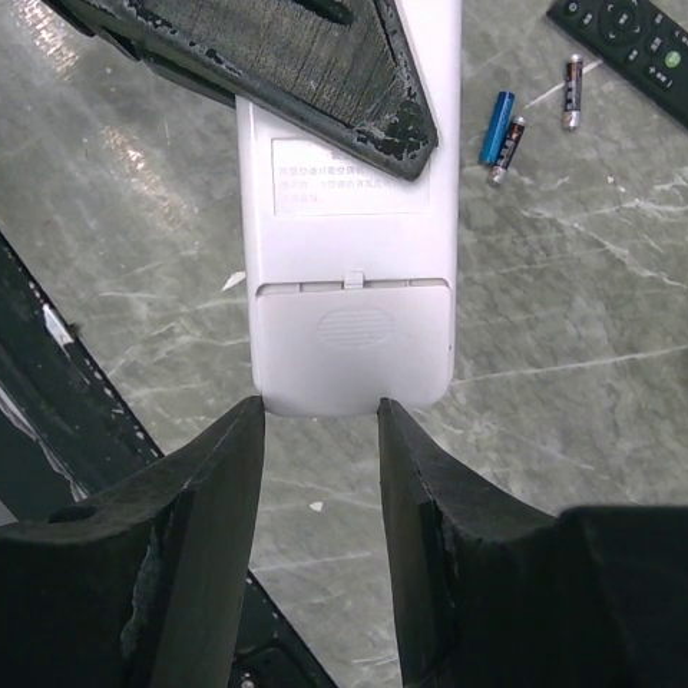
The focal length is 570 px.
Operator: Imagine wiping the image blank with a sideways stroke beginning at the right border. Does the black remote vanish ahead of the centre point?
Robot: Yes.
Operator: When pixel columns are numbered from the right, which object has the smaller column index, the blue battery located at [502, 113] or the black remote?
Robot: The black remote.
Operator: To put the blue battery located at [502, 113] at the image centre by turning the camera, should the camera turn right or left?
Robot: Right.
